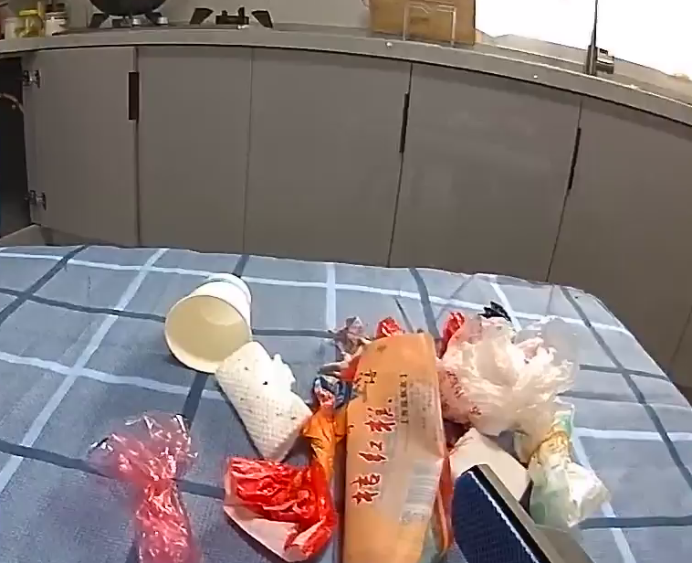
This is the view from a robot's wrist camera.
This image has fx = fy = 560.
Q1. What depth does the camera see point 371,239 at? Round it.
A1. Approx. 1.5 m.

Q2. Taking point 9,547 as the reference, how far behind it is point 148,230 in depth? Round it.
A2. Approx. 1.5 m.

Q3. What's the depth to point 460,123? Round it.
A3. Approx. 1.3 m.

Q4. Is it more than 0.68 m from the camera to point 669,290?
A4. Yes.

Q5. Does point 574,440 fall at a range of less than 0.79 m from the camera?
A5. Yes.

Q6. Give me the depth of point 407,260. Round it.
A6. Approx. 1.5 m.

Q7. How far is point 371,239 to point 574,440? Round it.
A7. Approx. 1.1 m.

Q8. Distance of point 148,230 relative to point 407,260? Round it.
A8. Approx. 0.8 m.

